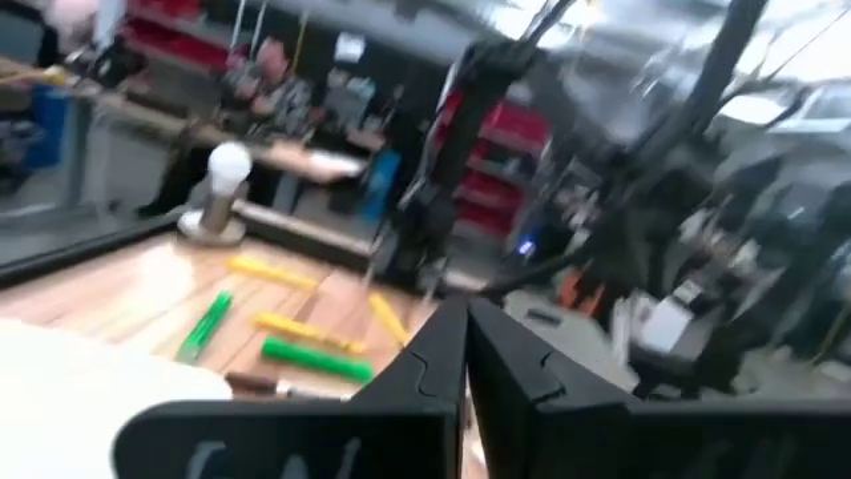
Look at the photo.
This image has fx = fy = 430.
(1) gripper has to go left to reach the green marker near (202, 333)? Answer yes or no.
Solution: Yes.
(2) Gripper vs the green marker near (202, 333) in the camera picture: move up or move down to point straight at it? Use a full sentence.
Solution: To point right at the green marker near (202, 333), the image-frame shift for the gripper is down.
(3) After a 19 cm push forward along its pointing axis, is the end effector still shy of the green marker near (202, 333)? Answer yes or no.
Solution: Yes.
